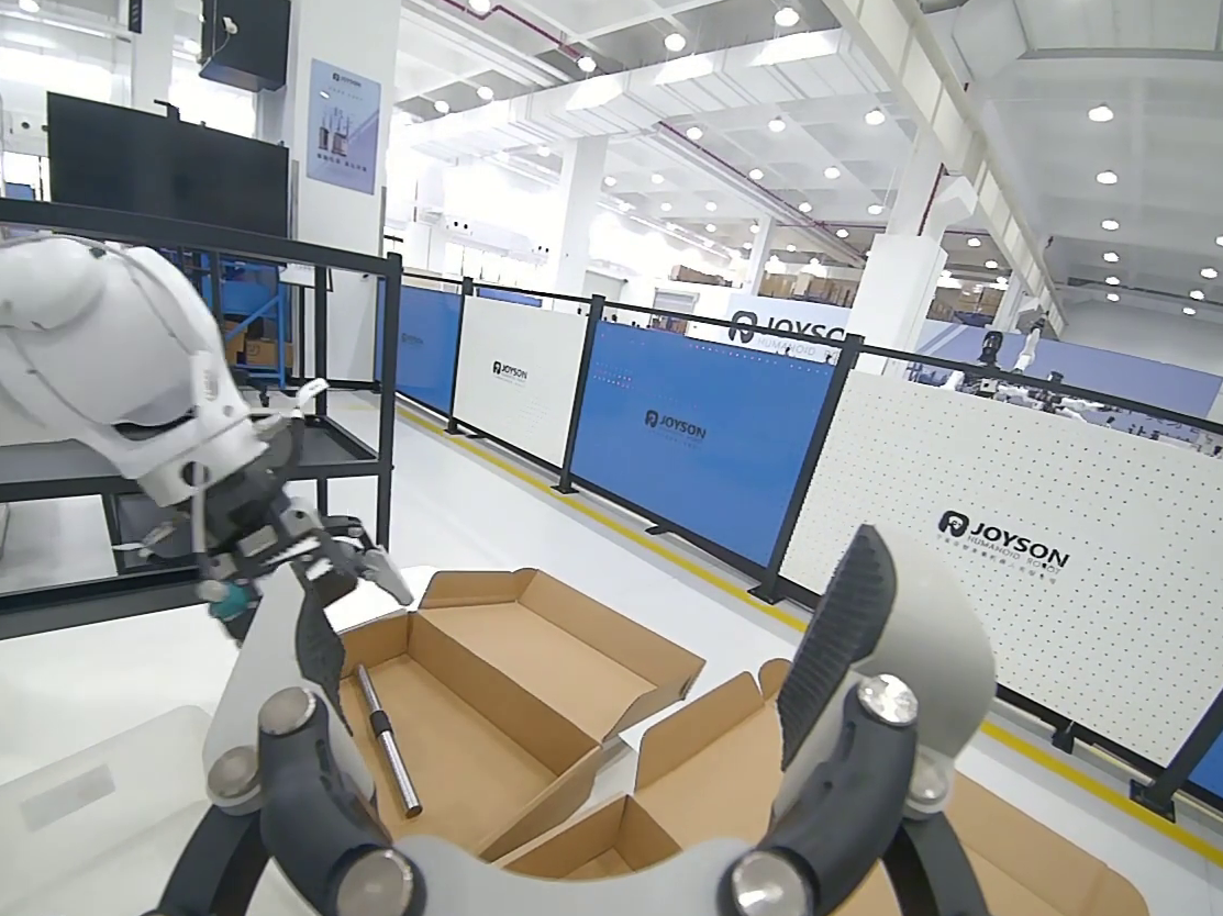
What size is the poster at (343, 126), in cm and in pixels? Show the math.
Actual size: about 54.6 cm
Opposite edges: (340, 185), (346, 71)
Apparent size = sqrt((346 - 340)^2 + (185 - 71)^2) = 114 px
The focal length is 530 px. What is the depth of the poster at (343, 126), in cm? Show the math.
Distance = focal length * actual size / apparent size = 530 * 54.6 / 114 = 253.8 cm
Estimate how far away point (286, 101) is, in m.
2.454
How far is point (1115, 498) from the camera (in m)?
1.311
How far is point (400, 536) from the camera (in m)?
2.068
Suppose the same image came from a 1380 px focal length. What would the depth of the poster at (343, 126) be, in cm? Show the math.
Distance = focal length * actual size / apparent size = 1380 * 54.6 / 114 = 660.9 cm
